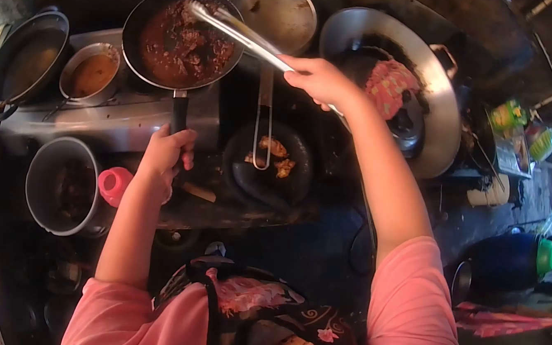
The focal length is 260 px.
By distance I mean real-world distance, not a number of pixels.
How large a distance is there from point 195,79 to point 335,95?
28.2 cm

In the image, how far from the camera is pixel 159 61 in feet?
1.428

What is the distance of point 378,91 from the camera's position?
0.634 meters

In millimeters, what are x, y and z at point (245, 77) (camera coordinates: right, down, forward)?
(-77, -243, 619)

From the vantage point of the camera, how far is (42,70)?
0.418 meters

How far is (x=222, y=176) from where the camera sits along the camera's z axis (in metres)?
0.650

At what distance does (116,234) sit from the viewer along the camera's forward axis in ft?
0.993

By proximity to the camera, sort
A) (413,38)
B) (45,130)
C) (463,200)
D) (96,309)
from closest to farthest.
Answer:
(96,309)
(45,130)
(413,38)
(463,200)

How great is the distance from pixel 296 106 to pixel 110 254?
0.654 metres

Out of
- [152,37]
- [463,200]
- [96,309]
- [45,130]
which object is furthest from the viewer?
[463,200]

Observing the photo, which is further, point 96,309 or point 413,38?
point 413,38

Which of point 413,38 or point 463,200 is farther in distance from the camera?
point 463,200

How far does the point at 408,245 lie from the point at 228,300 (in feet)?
0.796

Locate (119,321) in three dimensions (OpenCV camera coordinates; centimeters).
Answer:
(-16.6, 16.8, 20.4)

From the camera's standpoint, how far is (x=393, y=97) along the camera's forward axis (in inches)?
23.82

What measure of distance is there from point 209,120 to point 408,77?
57.3 centimetres

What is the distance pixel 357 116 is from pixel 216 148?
1.396 ft

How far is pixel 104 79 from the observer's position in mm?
472

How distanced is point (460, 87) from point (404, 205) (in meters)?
1.063

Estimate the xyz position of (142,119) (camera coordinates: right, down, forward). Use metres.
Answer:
(-0.320, -0.127, 0.545)

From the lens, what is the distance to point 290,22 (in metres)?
0.603

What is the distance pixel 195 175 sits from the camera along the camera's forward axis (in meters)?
0.643

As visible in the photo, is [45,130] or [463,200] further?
[463,200]
